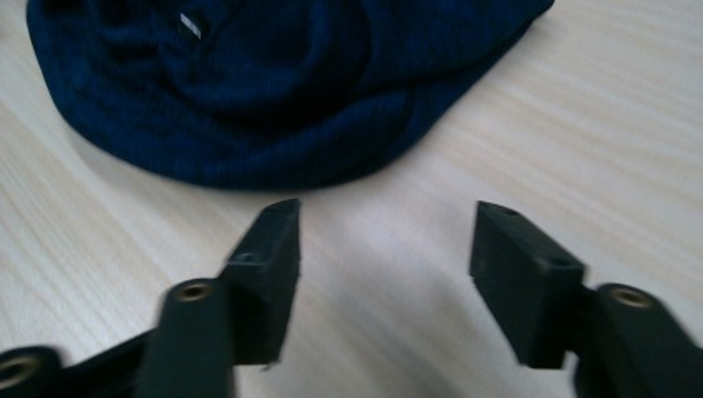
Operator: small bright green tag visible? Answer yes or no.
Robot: No.
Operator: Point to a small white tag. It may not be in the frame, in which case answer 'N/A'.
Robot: column 189, row 25
